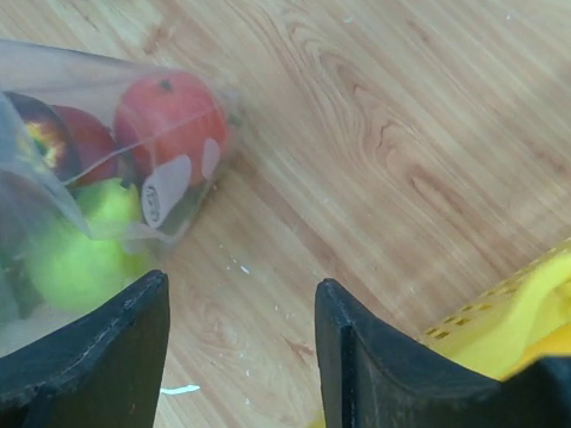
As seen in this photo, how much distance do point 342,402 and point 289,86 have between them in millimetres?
351

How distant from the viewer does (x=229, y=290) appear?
0.400 metres

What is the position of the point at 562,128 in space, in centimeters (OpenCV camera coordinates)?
(21.1, -6.5, 40.0)

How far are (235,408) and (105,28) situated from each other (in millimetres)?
335

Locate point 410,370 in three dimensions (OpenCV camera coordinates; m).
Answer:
(0.019, 0.024, 0.078)

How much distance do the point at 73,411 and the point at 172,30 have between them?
407mm

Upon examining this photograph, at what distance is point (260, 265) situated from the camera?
40.1 centimetres

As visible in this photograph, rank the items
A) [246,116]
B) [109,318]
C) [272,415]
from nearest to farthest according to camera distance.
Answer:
[109,318], [272,415], [246,116]

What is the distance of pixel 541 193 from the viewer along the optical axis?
39.5 centimetres

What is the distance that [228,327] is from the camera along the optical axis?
397mm

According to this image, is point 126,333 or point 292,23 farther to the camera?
point 292,23

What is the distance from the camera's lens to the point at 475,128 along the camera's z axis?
0.404m

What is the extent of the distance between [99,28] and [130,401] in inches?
16.00

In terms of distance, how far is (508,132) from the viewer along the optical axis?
1.319ft

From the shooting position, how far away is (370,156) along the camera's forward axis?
1.334ft

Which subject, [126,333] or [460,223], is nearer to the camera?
[126,333]

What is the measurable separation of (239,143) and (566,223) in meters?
0.257

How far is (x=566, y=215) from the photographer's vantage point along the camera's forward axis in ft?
1.284

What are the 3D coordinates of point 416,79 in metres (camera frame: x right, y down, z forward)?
(0.103, -0.107, 0.412)

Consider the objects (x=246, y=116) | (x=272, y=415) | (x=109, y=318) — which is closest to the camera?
(x=109, y=318)

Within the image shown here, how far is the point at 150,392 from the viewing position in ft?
0.414

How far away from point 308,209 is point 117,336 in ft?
1.027
